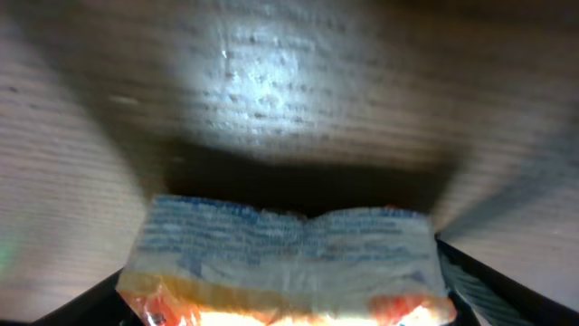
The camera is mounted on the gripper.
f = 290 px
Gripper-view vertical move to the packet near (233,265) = up
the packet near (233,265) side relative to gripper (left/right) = left
